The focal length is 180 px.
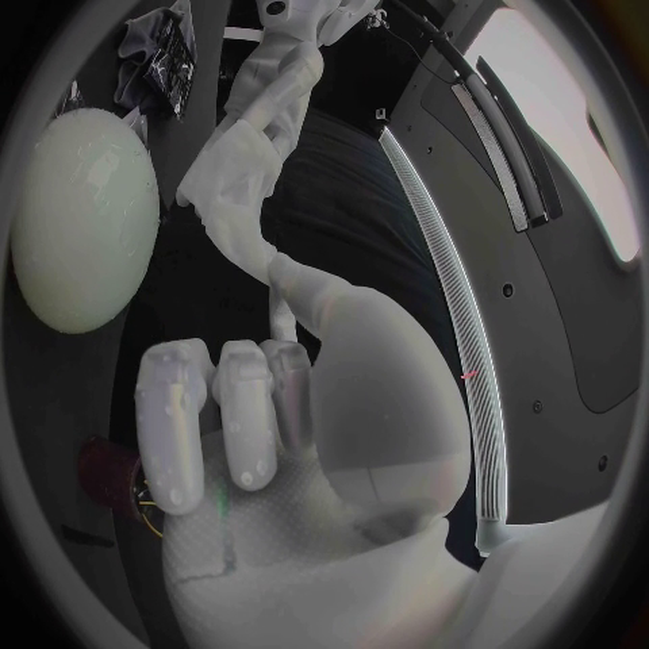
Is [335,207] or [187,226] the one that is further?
[335,207]

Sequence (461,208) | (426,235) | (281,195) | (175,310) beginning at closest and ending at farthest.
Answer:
(175,310) → (281,195) → (461,208) → (426,235)

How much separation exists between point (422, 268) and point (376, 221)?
1.603 ft

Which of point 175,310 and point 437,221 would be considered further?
point 437,221

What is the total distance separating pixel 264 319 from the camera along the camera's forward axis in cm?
63.5

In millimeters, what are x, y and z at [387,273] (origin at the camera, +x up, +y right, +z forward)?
(249, 420, 1061)

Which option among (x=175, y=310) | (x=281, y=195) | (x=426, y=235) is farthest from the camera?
(x=426, y=235)

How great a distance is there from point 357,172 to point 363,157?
377 millimetres

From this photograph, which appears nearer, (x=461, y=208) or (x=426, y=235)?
(x=461, y=208)

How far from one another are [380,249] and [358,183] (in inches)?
22.00

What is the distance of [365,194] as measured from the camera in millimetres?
1269

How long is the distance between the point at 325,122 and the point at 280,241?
1633 mm

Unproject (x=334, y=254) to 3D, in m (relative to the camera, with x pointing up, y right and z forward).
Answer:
(0.283, 0.078, 0.901)

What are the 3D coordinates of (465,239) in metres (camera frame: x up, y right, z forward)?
(0.539, 1.172, 1.117)

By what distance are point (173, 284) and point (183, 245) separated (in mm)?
143

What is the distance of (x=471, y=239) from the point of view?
3.523 ft

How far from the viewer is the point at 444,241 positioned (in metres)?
1.31

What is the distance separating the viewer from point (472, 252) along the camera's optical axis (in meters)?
1.07

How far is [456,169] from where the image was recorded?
1.11 meters

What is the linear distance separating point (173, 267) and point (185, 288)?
0.319 ft

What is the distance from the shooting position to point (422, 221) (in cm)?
150.9

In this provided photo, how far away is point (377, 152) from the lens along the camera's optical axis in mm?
1783

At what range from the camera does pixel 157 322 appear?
18.37 inches
